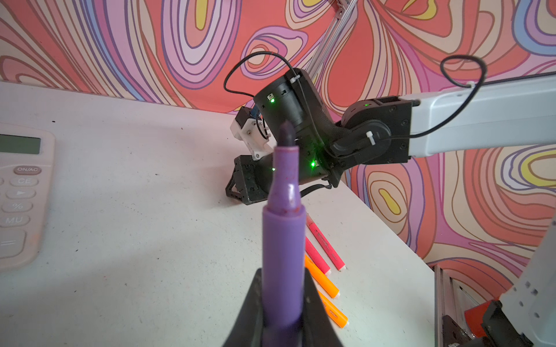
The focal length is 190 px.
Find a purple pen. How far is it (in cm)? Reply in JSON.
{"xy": [284, 213], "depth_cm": 5.9}
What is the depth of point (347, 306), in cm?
31.8
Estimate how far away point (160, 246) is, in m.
0.241
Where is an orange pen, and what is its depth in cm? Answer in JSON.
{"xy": [321, 278], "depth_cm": 31.9}
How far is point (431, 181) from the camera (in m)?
0.585
